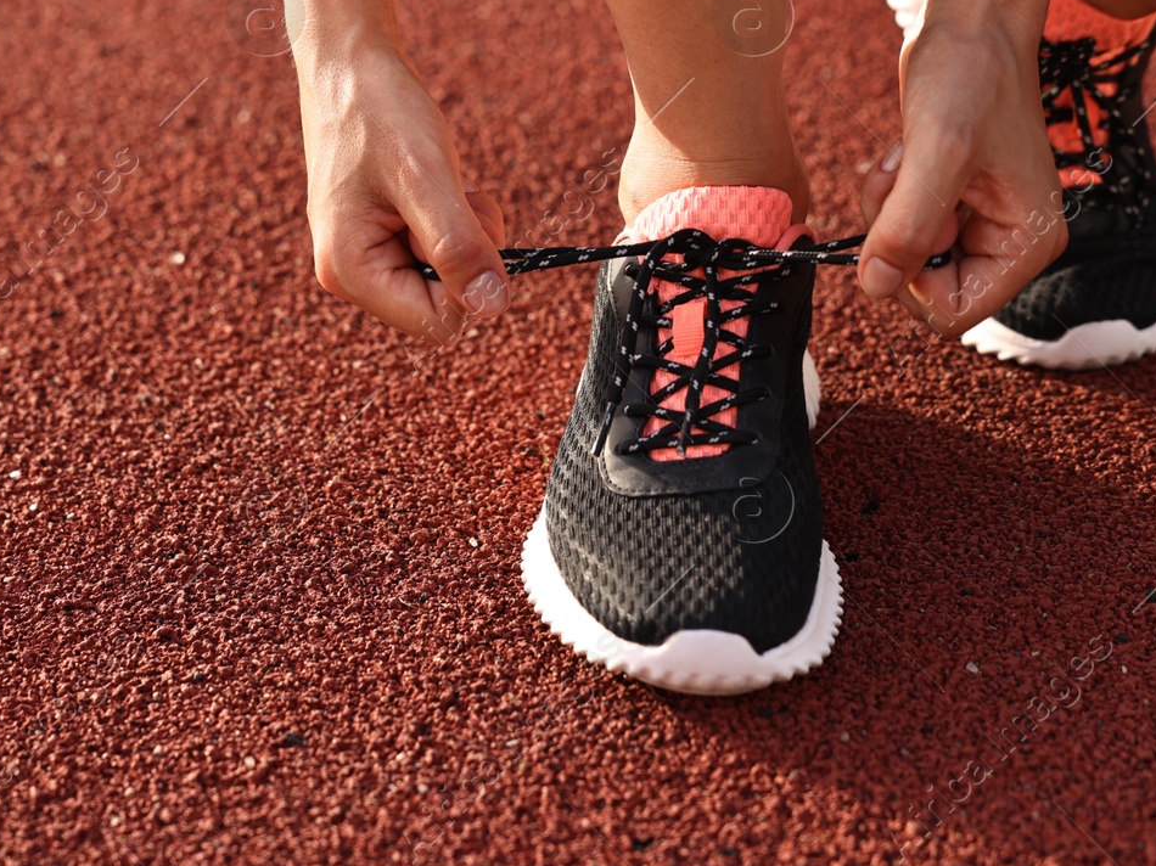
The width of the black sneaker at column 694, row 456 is 3.5 inches.
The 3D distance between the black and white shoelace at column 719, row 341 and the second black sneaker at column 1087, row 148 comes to 8.0 inches.
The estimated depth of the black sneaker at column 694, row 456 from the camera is 31.1 inches.
